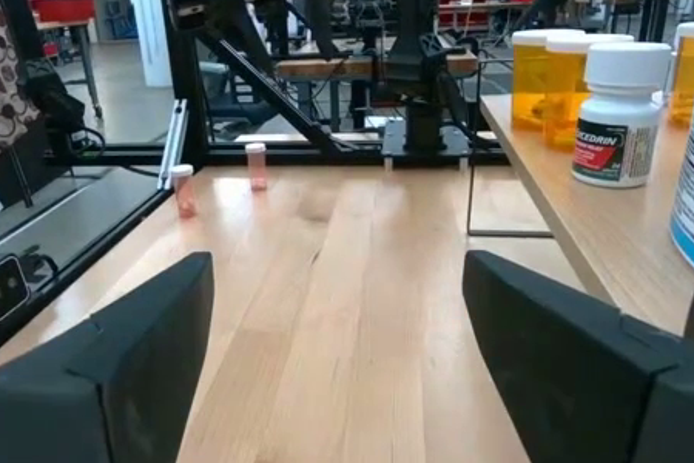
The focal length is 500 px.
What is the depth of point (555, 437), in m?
0.078
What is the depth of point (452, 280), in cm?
45.4
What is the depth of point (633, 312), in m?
0.157
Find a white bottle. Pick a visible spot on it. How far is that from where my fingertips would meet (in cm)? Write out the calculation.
Where the fingertips would meet: pixel (355, 276), depth ~ 10.9 cm
White bottle: pixel (628, 65), depth ~ 22.8 cm
Forward = object depth - fingertip depth = 22.8 - 10.9 = 11.9 cm
Right of the fingertips ~ 13.7 cm
Down from the fingertips ~ -7.6 cm
Straight-line distance = sqrt(forward**2 + right**2 + down**2) = sqrt(11.9**2 + 13.7**2 + (-7.6)**2) = 19.7 cm
